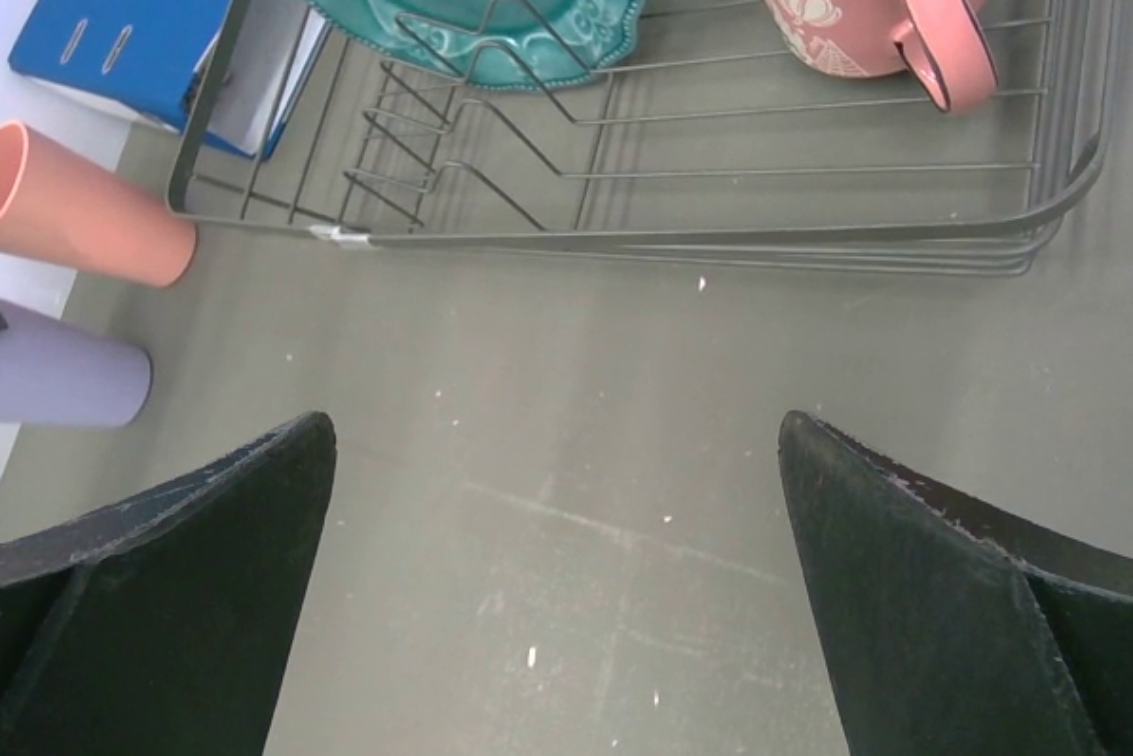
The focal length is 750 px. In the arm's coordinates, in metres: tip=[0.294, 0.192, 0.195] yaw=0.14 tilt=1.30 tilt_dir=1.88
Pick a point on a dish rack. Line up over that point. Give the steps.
Dish rack: pixel (708, 151)
Going straight down, the gripper lands at: (788, 526)
Gap right in the picture ≈ -0.017 m
Gap up in the picture ≈ 0.177 m
Picture right, in the arm's axes = (cos(yaw), sin(yaw)) = (cos(0.14), sin(0.14)) = (0.990, 0.140)
Picture up, in the arm's axes = (-sin(yaw), cos(yaw)) = (-0.140, 0.990)
Move = gap right × picture right + gap up × picture up = -0.017 × (0.990, 0.140) + 0.177 × (-0.140, 0.990) = (-0.042, 0.173) m
Goal = tip + move = (0.294, 0.192) + (-0.042, 0.173) = (0.252, 0.365) m
Length of the move = √((-0.042)² + 0.173²) = 0.178 m
Lined up before the move (within 0.02 m)? 0.178 ≥ 0.02, so no
